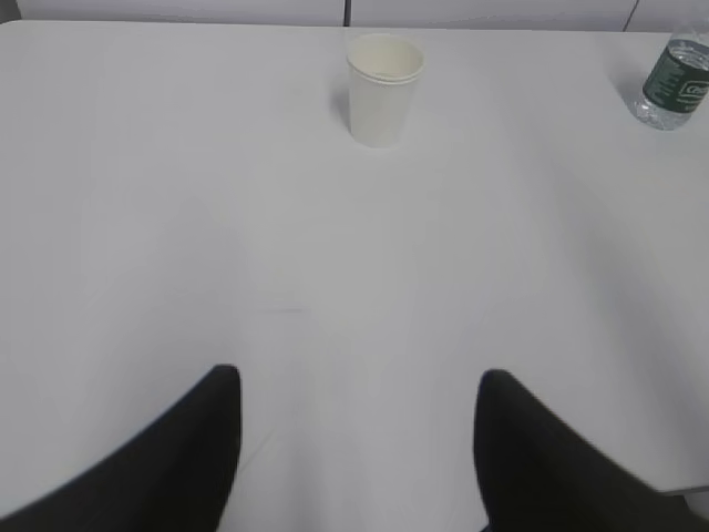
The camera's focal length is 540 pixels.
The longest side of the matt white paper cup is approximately 10.3 centimeters.
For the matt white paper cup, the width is 5.9 centimeters.
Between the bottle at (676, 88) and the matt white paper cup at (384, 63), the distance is 29.9 centimeters.
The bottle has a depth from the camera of 55.7 centimeters.
